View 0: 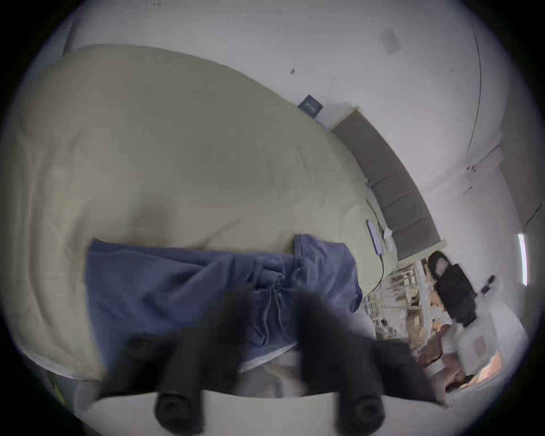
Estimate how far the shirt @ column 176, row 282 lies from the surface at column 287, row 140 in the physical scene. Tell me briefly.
Close to 50.1 cm.
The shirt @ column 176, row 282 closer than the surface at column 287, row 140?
yes
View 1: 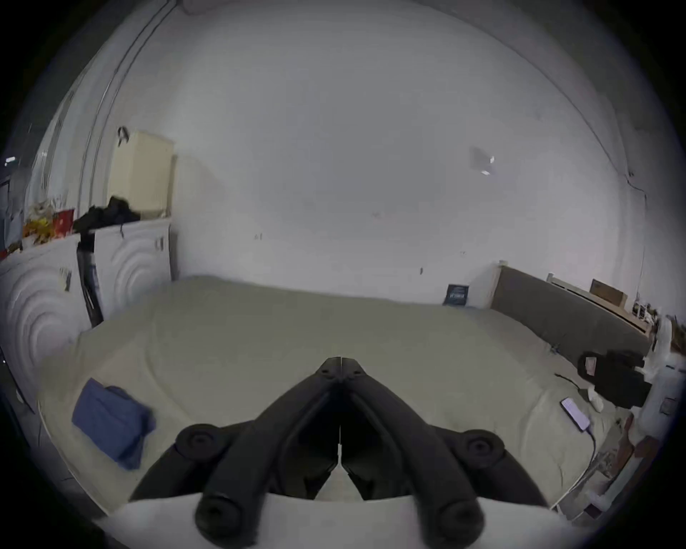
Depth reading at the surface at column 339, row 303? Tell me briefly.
Around 107.1 cm.
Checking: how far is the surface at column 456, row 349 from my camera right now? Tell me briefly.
Approximately 70.9 cm.
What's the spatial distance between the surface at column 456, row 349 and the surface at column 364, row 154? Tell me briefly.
~107.2 cm
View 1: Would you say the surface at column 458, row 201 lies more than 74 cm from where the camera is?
yes
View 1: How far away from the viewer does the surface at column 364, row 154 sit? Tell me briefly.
About 100.0 cm.
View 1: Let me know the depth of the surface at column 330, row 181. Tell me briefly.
Roughly 103.2 cm from the viewpoint.
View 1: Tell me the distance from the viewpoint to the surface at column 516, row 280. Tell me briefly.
Approximately 94.1 cm.
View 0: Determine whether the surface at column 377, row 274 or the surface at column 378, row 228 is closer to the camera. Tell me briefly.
It's the surface at column 377, row 274.
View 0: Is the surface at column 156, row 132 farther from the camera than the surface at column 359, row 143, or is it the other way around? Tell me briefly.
The surface at column 359, row 143 lies farther out.
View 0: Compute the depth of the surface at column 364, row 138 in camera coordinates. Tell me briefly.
Its depth is about 95.5 cm.
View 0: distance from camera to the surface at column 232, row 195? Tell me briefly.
It's roughly 25.3 cm from the lens.
